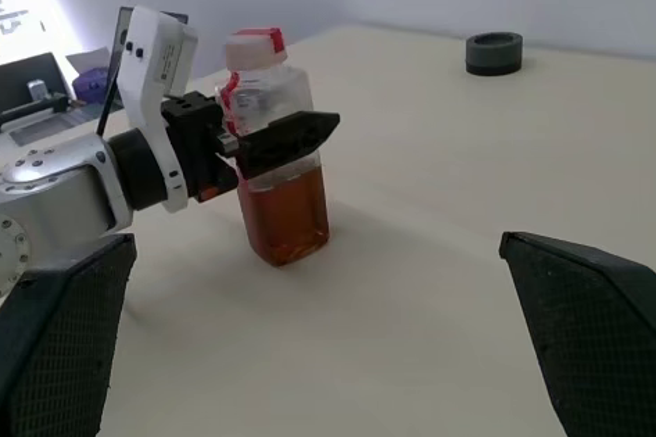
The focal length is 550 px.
Prompt: How much is the width of the cap at x=253, y=47? [millimeters] Reply in plain English.
Response: Best guess: 24 millimetres.

Prompt: real length of the cap at x=253, y=47? [millimeters] Reply in plain English.
Response: Probably 36 millimetres.

